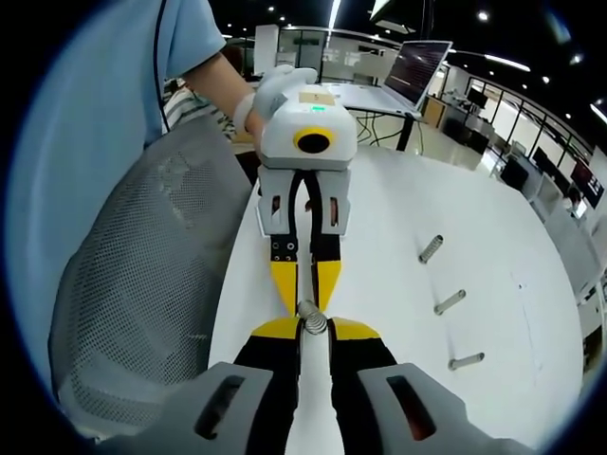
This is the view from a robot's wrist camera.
Estimate depth: point (233,218). Report lengths in cm. Digits only.
31.8
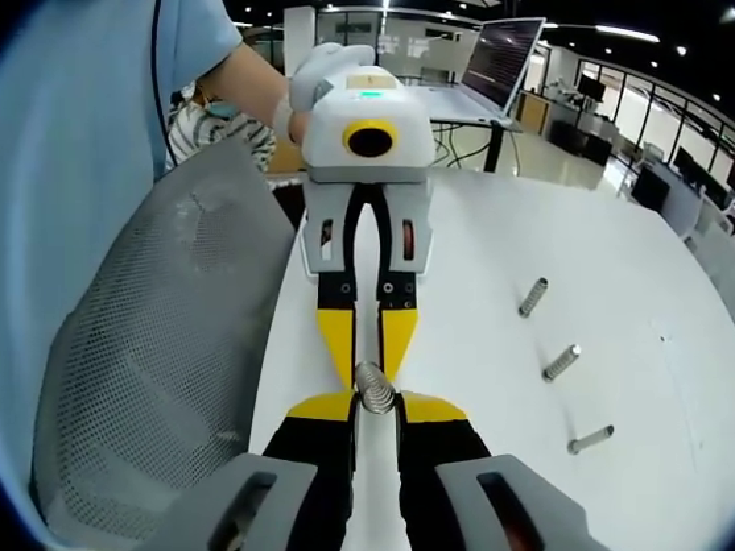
Estimate depth: point (491,88). Report lengths in cm. Digits only.
45.8
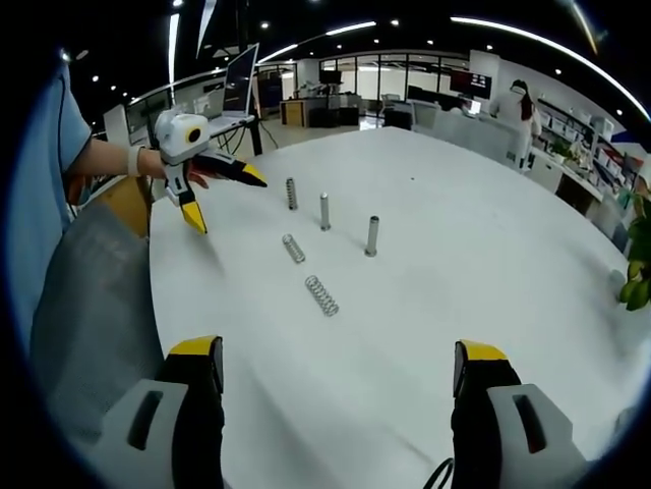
Estimate depth: point (400,130). Report lengths in cm. Digits only.
97.1
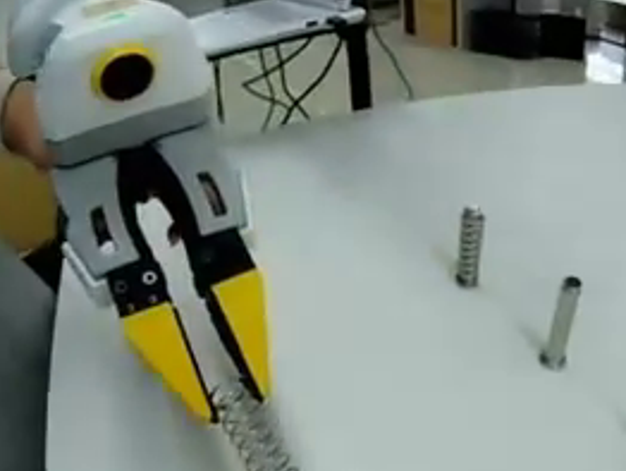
Estimate depth: point (194,187). Report lengths in cm. Digits only.
21.4
